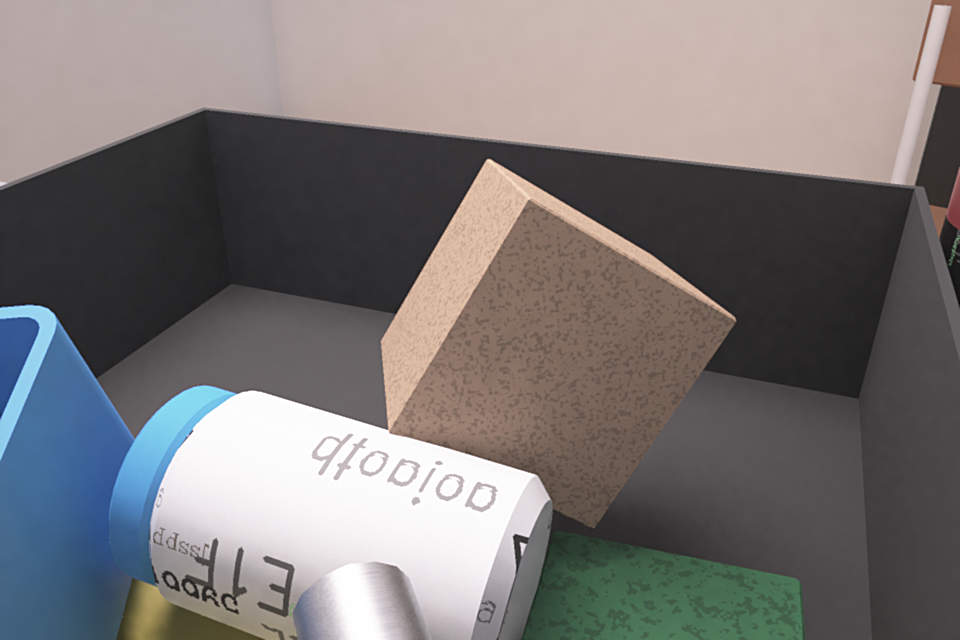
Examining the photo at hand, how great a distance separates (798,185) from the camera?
1.335 feet

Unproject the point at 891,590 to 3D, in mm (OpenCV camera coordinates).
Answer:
(142, 93, 290)

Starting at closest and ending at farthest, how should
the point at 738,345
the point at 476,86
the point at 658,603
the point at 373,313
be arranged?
the point at 658,603
the point at 738,345
the point at 373,313
the point at 476,86

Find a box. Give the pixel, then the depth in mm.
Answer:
(545, 344), 266 mm

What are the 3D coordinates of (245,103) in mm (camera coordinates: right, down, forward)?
(-1017, -939, 3643)

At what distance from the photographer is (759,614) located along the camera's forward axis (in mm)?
277

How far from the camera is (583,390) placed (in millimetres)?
273

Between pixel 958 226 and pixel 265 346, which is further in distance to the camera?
pixel 265 346

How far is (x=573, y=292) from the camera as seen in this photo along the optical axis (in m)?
0.262

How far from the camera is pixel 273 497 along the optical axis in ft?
0.797

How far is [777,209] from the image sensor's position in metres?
0.416

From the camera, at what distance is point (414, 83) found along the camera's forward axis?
130.60 inches

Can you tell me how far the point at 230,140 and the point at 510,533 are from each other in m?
0.362

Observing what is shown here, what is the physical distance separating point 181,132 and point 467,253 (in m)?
0.280

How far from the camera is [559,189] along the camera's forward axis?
17.75 inches

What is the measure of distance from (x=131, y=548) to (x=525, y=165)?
28.0 cm

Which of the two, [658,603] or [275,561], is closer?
[275,561]

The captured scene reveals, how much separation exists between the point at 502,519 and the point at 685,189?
0.814 feet
